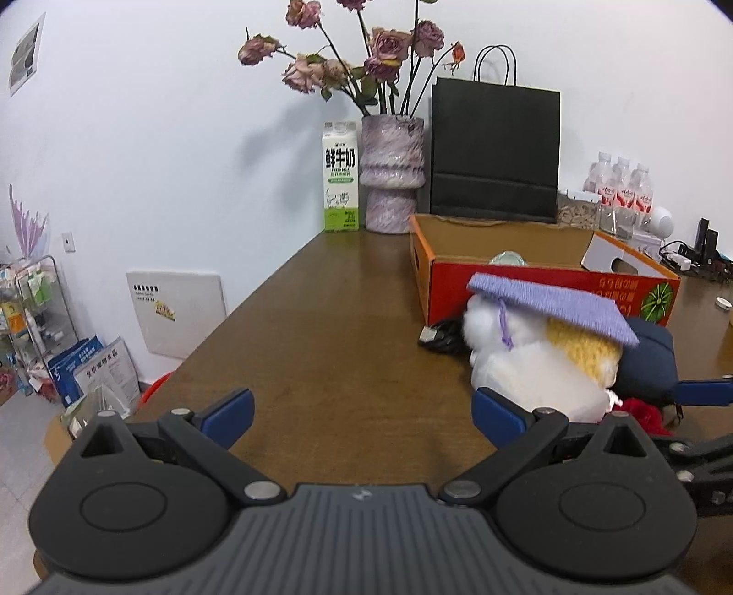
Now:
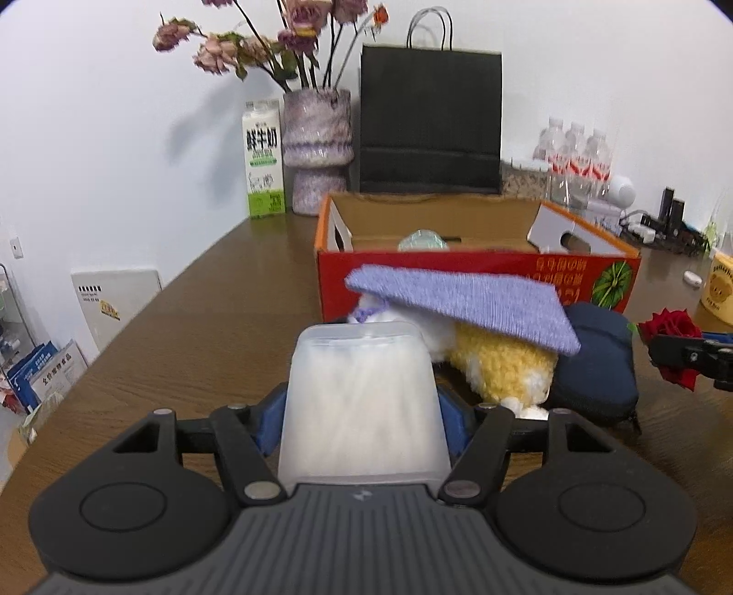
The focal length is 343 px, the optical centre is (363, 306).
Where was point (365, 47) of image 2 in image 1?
[439, 79]
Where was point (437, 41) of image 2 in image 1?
[500, 77]
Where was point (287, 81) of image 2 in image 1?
[367, 106]
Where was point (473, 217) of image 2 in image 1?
[536, 242]
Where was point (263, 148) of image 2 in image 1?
[341, 166]
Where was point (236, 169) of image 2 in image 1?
[310, 185]
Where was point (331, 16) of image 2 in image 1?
[411, 49]
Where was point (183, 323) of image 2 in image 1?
[288, 318]
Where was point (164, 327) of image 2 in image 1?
[269, 320]
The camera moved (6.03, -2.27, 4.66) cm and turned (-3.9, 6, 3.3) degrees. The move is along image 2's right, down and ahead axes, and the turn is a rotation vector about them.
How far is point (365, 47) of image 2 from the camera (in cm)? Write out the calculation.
Same point in image 1: (439, 79)
Lens distortion: too large to triangulate
Depth by eye ≈ 47.8 cm
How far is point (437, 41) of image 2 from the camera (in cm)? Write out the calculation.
Same point in image 1: (500, 77)
Lens distortion: too large to triangulate
Depth by eye ≈ 53.7 cm
